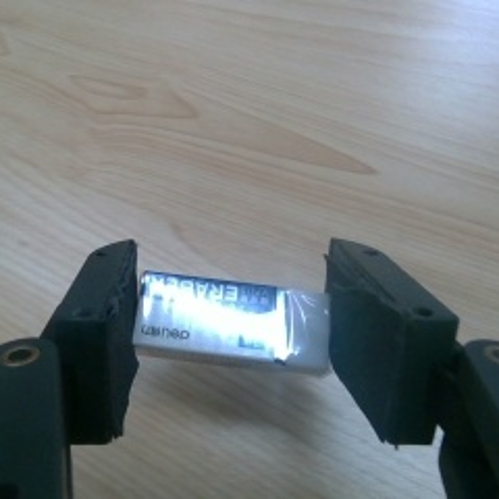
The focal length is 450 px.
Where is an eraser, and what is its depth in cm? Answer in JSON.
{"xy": [225, 325], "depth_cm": 8.7}
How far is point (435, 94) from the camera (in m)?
0.177
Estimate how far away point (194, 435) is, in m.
0.127
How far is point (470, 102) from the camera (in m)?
0.173
